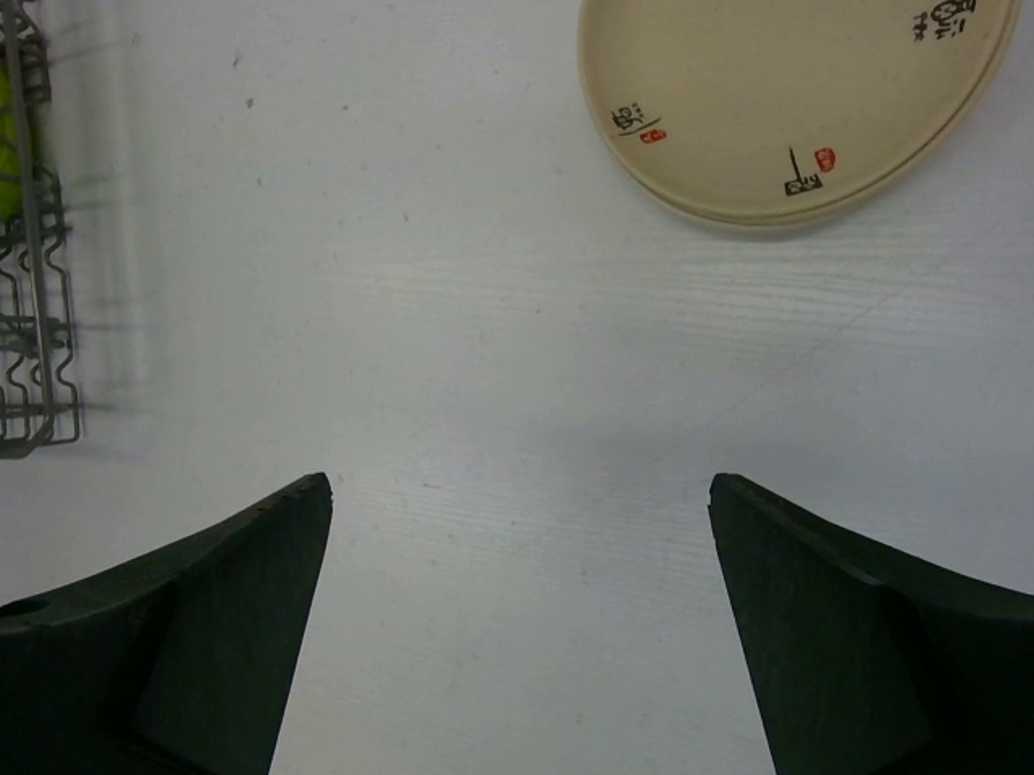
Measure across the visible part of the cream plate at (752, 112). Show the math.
True size ≈ 13.9 cm
Edge pixels: (592, 113), (963, 113)
Size in pixels = 963 − 592 = 371 px
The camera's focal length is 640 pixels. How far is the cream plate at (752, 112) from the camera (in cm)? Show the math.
Depth = focal length × true size ÷ size in pixels = 640 × 13.9 ÷ 371 = 24.0 cm
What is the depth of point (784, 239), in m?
0.27
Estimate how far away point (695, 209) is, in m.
0.26
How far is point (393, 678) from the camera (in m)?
0.37
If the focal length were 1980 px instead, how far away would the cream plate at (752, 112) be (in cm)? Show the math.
Depth = focal length × true size ÷ size in pixels = 1980 × 13.9 ÷ 371 = 74.2 cm
